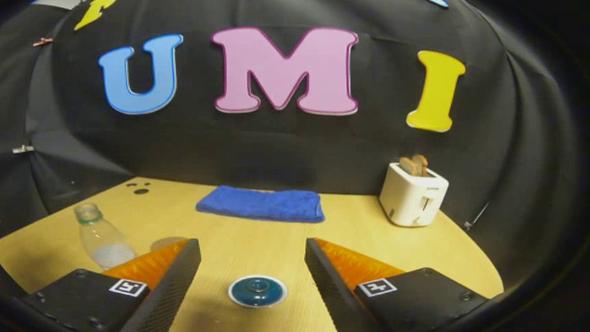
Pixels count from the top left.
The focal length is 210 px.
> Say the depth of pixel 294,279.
Around 12.9 in.
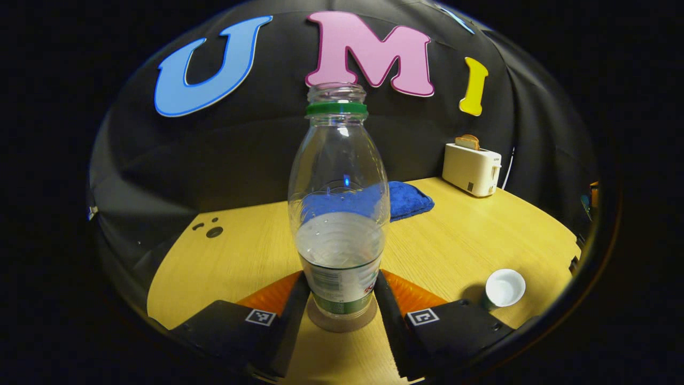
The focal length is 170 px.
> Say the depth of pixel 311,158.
Around 2.9 in.
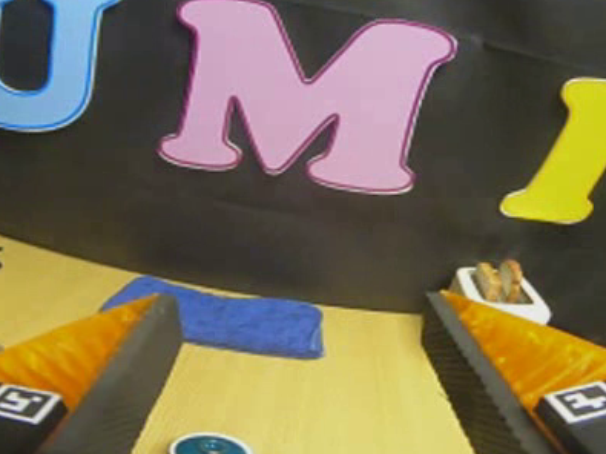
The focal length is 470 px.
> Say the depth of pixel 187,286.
Around 32.5 in.
